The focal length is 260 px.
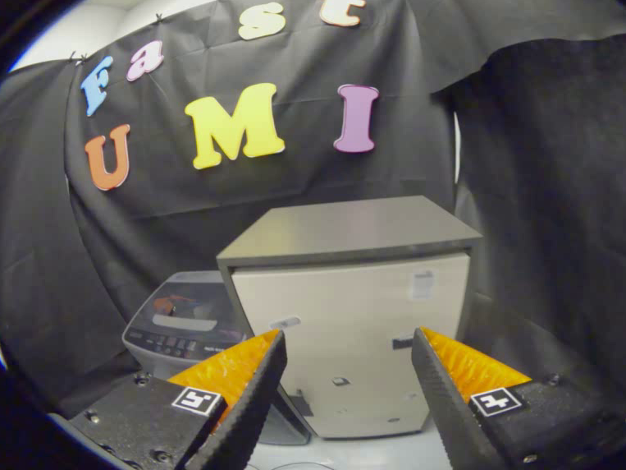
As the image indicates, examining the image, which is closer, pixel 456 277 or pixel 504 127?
pixel 456 277

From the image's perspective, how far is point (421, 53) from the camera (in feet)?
2.164

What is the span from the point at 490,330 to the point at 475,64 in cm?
99.1

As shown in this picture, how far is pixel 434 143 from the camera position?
79.5 cm

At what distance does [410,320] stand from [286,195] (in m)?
0.711

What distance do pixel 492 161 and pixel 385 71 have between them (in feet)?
1.826

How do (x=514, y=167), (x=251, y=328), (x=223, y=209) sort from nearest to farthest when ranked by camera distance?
(x=251, y=328), (x=514, y=167), (x=223, y=209)

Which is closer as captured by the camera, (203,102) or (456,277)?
(456,277)

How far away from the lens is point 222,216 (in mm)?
1003

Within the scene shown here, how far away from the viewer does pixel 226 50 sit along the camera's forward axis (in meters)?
0.740

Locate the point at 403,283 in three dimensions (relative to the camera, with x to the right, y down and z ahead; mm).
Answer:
(133, 85, 372)

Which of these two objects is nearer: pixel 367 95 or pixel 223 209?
pixel 367 95

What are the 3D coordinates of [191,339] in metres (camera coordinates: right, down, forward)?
(-0.292, 0.275, 0.521)

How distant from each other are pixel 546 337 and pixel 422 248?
575 mm

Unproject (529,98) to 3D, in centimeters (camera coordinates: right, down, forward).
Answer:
(46.4, -35.5, 35.3)

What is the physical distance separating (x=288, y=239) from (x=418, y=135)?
2.319ft

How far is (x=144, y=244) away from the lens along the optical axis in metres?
1.053

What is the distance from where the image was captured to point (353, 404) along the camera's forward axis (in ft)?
1.688

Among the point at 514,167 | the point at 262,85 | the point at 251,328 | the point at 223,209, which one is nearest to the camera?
the point at 251,328

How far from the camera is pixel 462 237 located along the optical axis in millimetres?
322

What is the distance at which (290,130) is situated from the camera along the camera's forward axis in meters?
0.873

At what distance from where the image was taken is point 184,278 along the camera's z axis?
74.7 cm

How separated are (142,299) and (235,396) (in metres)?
1.450
